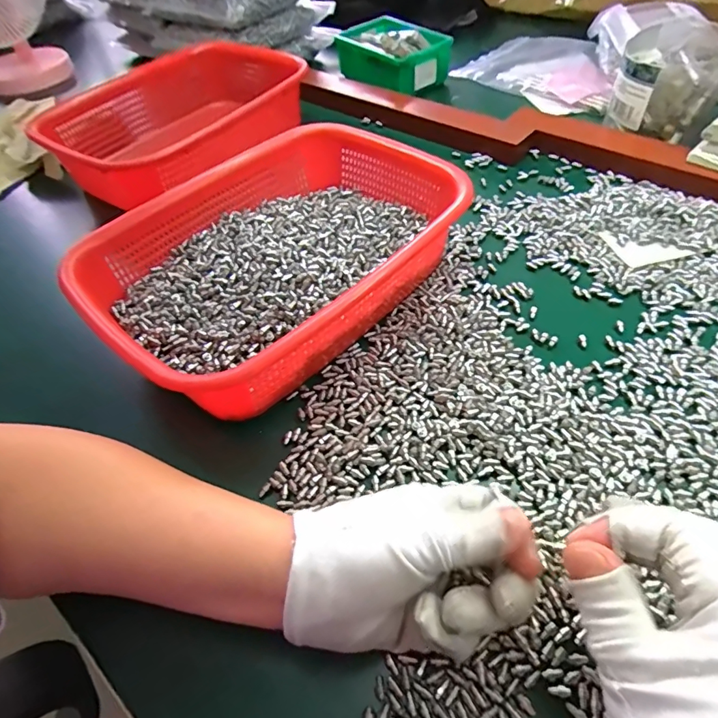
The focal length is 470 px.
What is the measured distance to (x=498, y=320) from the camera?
0.369m

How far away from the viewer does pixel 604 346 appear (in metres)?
0.345

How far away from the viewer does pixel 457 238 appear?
436 millimetres

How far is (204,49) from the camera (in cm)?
61.9

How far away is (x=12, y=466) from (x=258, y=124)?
1.409 ft

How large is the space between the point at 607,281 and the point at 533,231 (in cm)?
8.3

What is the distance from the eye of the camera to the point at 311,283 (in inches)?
14.14

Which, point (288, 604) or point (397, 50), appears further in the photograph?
point (397, 50)

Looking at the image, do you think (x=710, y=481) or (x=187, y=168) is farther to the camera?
(x=187, y=168)

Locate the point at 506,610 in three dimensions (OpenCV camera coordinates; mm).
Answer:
(60, 102, 191)

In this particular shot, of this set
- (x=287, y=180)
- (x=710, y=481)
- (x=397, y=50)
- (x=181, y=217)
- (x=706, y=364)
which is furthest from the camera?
(x=397, y=50)

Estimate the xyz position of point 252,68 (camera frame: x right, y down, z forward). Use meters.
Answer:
(-0.153, -0.417, 0.677)

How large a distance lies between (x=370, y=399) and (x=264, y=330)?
0.089m

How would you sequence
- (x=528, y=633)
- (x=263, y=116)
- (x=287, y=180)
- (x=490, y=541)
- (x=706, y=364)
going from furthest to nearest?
(x=263, y=116) → (x=287, y=180) → (x=706, y=364) → (x=528, y=633) → (x=490, y=541)

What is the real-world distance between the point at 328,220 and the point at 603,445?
0.937 feet

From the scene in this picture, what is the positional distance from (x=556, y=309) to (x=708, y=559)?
0.792 ft

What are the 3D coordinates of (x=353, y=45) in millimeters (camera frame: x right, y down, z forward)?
(-8, -426, 643)

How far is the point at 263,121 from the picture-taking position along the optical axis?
0.532 m

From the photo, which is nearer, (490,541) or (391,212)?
(490,541)

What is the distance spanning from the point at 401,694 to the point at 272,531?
0.100 m

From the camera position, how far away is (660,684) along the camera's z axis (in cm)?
15.2

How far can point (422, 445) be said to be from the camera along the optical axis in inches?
11.95

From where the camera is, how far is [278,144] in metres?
0.446
